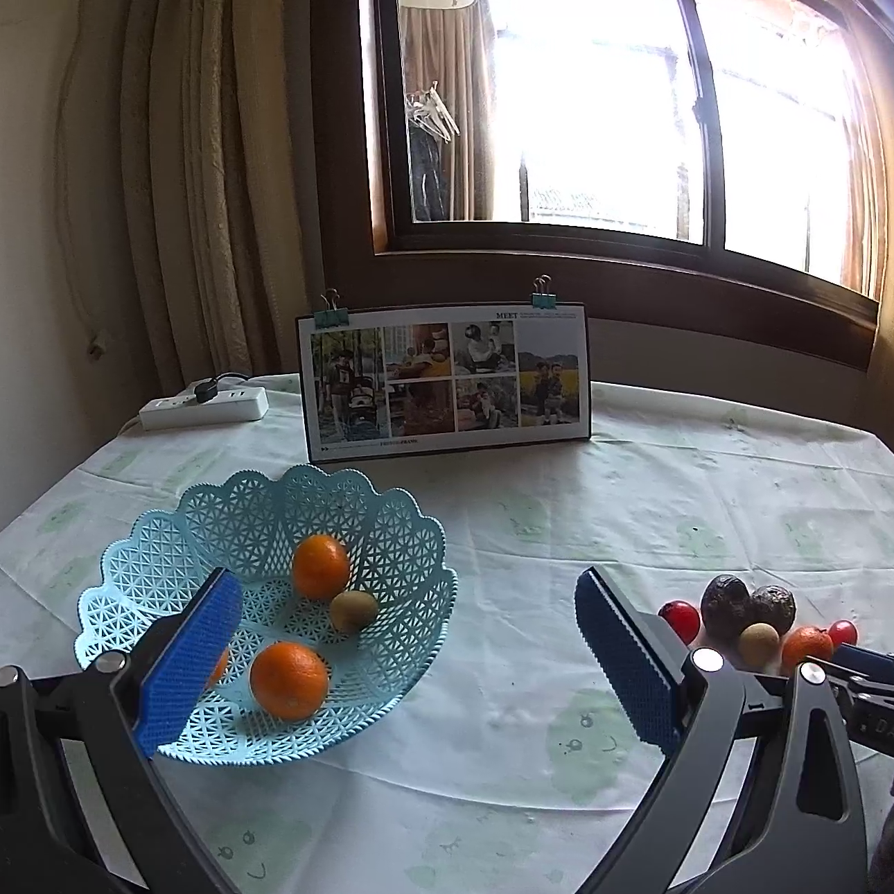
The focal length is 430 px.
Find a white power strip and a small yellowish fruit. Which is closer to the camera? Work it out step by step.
White power strip: at (234, 405), depth ≈ 50.7 cm
Small yellowish fruit: at (353, 611), depth ≈ 22.6 cm
Depths: 22.6 < 50.7
Answer: small yellowish fruit
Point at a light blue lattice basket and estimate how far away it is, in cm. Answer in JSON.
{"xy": [245, 524], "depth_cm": 29.2}
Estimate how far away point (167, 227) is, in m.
0.666
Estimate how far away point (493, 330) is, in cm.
39.8
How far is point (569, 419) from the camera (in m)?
0.421
